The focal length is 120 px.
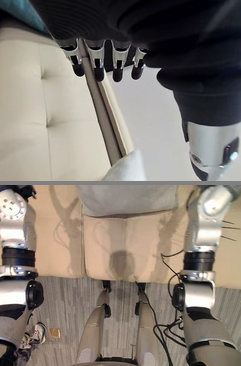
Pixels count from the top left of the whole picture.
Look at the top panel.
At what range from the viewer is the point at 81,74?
0.179 meters

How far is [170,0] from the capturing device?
0.152 feet

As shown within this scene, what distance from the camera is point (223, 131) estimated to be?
0.208 ft

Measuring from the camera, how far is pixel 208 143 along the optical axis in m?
0.071

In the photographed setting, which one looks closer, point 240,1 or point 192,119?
point 240,1

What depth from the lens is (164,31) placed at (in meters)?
0.054

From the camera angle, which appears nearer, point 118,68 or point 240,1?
point 240,1

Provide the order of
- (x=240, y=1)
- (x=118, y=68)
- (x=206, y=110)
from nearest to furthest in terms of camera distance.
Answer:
(x=240, y=1), (x=206, y=110), (x=118, y=68)

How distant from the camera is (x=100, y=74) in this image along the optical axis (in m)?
0.199

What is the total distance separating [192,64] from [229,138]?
0.158 feet

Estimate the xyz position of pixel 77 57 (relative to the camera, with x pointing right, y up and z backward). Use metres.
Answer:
(-0.048, 0.037, -0.143)

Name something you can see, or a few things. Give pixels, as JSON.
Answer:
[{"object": "teal cushion", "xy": [23, 10]}]

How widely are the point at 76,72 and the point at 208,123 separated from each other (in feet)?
0.510

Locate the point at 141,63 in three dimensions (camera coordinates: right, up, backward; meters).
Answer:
(0.027, 0.035, -0.162)

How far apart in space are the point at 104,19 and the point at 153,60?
0.107 feet

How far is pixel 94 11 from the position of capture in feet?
0.204

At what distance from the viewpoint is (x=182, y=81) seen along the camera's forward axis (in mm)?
60

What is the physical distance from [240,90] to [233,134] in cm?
3.0
